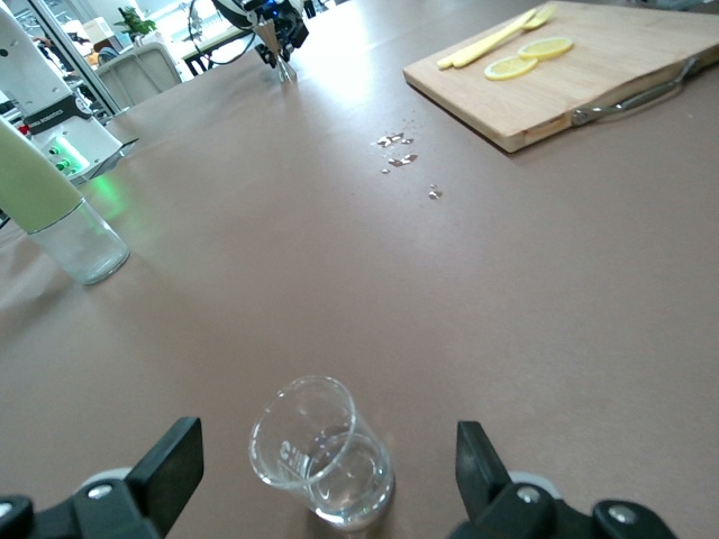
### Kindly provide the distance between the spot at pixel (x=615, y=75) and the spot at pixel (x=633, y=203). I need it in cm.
17.2 centimeters

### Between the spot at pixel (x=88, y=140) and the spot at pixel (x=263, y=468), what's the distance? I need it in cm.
100.6 centimeters

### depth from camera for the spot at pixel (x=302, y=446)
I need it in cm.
23.1 centimeters

